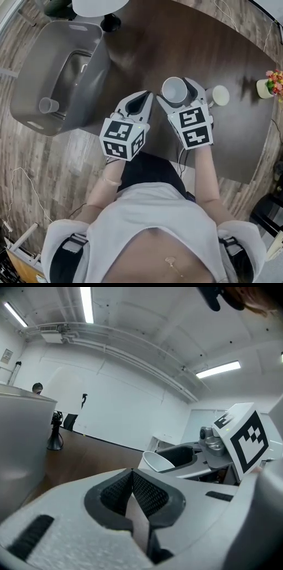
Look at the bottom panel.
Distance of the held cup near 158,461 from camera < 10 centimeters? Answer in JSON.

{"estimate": false}

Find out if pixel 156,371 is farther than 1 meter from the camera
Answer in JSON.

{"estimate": true}

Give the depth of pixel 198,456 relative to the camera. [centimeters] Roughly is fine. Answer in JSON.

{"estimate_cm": 11}

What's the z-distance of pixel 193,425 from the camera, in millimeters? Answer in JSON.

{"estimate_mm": 3061}

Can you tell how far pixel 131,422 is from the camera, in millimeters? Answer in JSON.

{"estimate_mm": 2803}

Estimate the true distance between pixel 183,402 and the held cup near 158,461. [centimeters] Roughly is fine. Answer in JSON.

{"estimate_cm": 397}

